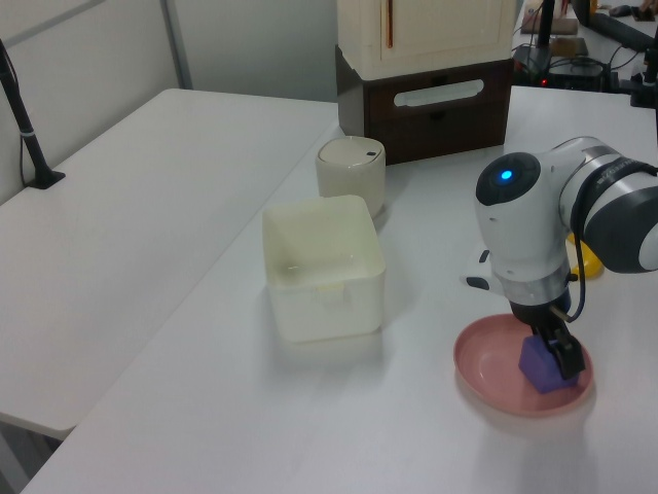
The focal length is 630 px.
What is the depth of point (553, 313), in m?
0.775
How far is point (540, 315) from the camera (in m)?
0.778
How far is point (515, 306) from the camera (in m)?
0.790
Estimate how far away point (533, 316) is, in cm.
78.2
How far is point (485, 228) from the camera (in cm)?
69.3
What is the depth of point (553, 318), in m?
0.782
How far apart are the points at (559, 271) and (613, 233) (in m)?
0.112
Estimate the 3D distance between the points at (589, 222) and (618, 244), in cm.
4.1
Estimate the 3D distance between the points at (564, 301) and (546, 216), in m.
0.159
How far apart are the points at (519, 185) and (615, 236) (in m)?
0.105
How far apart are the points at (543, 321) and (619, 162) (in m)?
0.224
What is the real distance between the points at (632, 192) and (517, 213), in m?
0.111
